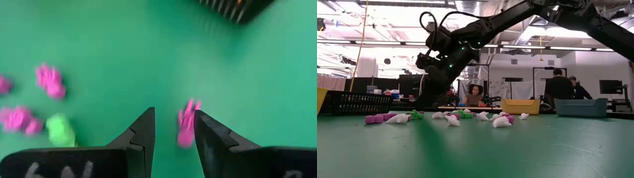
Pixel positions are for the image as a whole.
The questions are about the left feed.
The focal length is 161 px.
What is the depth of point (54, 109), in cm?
14.6
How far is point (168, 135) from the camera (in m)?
0.14
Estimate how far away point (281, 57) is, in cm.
15.9
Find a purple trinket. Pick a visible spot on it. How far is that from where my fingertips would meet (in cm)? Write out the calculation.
Where the fingertips would meet: pixel (175, 116), depth: about 10.9 cm
Purple trinket: pixel (187, 124), depth: about 13.7 cm
Ahead = object depth - fingertip depth = 13.7 - 10.9 = 2.8 cm
Right of the fingertips: about 1.2 cm
Down from the fingertips: about 1.1 cm
Straight-line distance = sqrt(ahead^2 + right^2 + down^2) = sqrt(2.8^2 + 1.2^2 + 1.1^2) = 3.2 cm
